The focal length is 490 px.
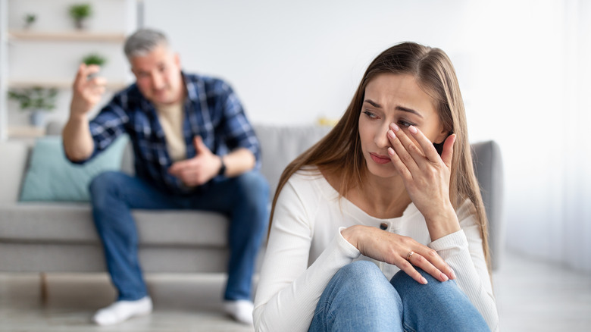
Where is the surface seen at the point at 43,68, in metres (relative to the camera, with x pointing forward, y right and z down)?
(4.61, -2.39, -0.92)

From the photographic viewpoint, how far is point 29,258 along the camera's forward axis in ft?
6.42

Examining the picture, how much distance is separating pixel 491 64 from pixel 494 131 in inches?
23.6

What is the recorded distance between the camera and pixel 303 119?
15.5ft

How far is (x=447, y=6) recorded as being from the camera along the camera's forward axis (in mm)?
4672

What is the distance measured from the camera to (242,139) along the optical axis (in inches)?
80.7

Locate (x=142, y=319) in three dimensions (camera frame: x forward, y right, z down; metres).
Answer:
(1.85, -0.58, 0.58)

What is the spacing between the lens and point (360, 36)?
473cm

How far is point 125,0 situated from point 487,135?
137 inches

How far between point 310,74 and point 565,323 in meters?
3.33

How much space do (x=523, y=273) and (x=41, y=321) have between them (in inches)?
99.7

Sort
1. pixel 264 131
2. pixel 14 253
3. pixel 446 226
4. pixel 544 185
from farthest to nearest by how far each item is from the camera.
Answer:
pixel 544 185, pixel 264 131, pixel 14 253, pixel 446 226

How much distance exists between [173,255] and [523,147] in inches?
113

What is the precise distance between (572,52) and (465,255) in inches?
105

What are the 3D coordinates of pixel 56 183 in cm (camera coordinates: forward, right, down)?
(244, -120, 9)

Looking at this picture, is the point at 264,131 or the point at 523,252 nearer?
the point at 264,131

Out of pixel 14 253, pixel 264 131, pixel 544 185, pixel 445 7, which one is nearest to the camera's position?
pixel 14 253

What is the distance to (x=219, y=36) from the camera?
15.3 ft

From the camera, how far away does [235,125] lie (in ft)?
6.76

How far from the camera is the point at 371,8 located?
4.72 metres

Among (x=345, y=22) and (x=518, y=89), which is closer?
(x=518, y=89)

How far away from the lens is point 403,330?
2.96 feet

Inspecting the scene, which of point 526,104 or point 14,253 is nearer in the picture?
point 14,253
